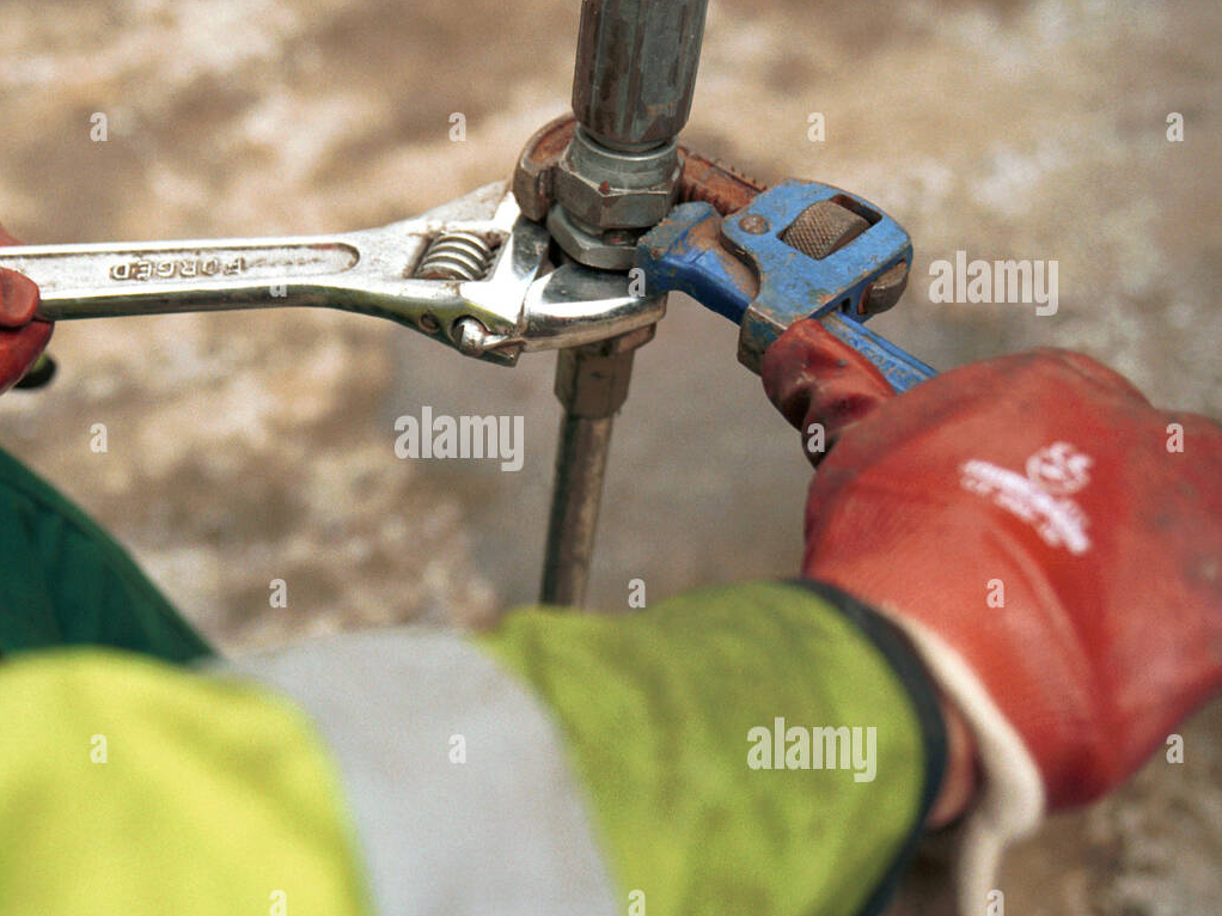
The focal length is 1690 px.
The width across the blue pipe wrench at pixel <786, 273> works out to 0.07 m.
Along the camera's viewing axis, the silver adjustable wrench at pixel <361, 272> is 0.63 m out.
